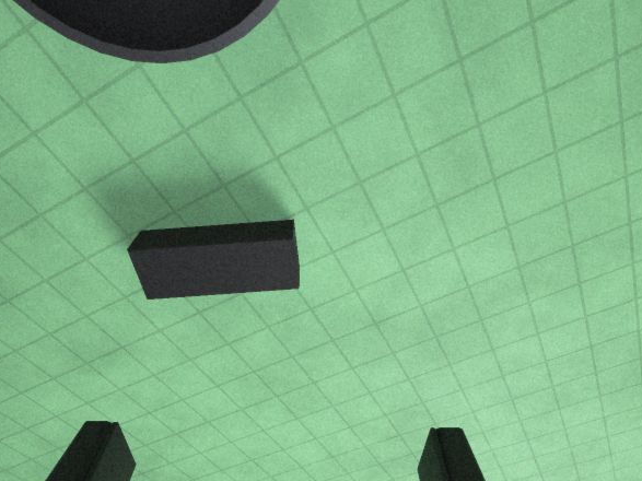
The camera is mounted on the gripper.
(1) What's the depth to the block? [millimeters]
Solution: About 161 millimetres
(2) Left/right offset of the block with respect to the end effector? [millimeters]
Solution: 29 millimetres to the left
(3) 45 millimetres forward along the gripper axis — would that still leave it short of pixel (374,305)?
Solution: Yep
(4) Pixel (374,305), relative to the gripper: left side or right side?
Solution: Right
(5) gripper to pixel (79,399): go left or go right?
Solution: Left
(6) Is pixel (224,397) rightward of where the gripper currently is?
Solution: Nope
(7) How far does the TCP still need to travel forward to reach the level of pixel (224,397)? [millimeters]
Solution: About 78 millimetres
